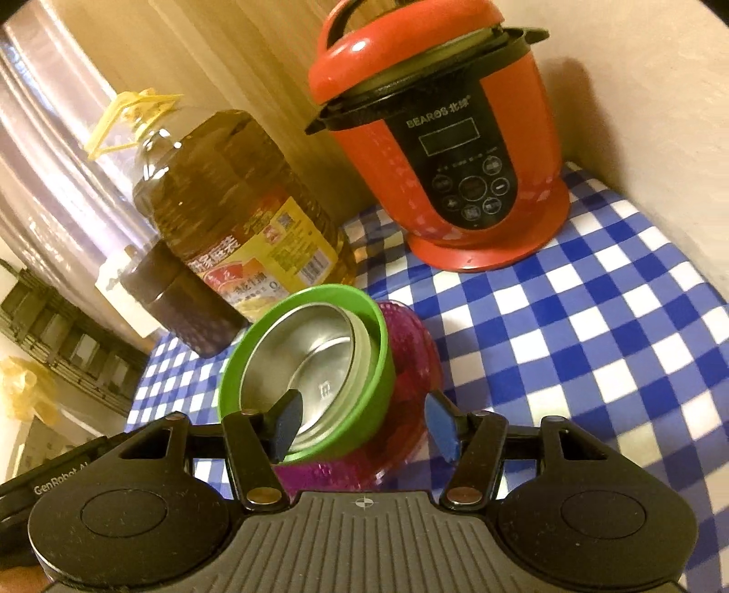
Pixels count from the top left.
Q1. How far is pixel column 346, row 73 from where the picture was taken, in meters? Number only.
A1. 0.219

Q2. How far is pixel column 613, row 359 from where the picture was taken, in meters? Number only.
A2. 0.202

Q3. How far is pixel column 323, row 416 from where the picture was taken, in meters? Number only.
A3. 0.201

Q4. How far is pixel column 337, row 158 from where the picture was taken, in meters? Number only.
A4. 0.450

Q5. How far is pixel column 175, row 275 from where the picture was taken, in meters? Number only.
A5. 0.432

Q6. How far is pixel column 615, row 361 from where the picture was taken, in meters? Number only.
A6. 0.200

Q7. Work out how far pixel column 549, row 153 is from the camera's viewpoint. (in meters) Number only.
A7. 0.246

